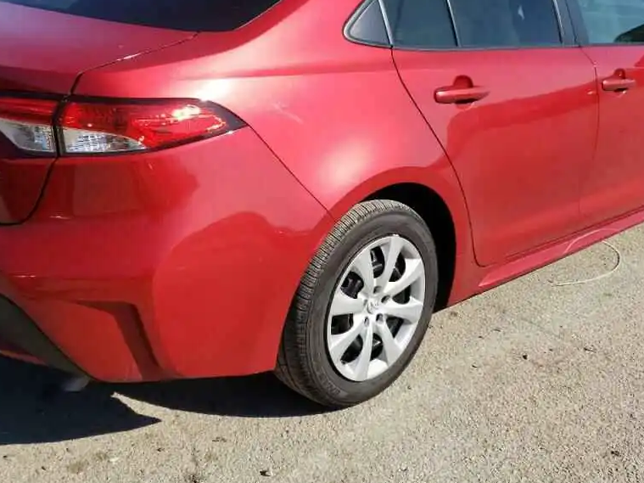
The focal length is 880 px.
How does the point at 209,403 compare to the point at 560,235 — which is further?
the point at 560,235

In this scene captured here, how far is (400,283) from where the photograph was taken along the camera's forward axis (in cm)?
297

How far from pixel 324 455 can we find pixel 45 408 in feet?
3.09

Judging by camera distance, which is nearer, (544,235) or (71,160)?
(71,160)

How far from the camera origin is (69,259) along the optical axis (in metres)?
2.26

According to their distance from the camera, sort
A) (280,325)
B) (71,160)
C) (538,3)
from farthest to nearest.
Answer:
1. (538,3)
2. (280,325)
3. (71,160)

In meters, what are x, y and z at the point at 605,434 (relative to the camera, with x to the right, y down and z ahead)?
(0.93, 0.63, 2.97)

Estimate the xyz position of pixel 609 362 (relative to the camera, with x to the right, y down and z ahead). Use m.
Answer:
(1.10, 0.46, 3.45)

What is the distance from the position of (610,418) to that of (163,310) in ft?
5.37

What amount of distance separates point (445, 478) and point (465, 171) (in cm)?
102

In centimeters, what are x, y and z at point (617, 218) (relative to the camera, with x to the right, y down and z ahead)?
(133, -11, 402)

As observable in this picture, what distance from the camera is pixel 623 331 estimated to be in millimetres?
3698

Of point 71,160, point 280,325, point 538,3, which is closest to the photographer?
point 71,160

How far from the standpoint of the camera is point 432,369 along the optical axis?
3310 mm

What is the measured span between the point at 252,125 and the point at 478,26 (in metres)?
1.19

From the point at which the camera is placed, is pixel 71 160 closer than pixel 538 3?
Yes

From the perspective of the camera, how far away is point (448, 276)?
3.21 m

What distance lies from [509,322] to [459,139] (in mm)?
1047

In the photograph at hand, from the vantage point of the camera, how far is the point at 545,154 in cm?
337

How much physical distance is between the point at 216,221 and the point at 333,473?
88 centimetres

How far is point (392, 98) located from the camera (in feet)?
9.05

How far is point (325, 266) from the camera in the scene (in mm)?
2645

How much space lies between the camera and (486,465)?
9.08 ft
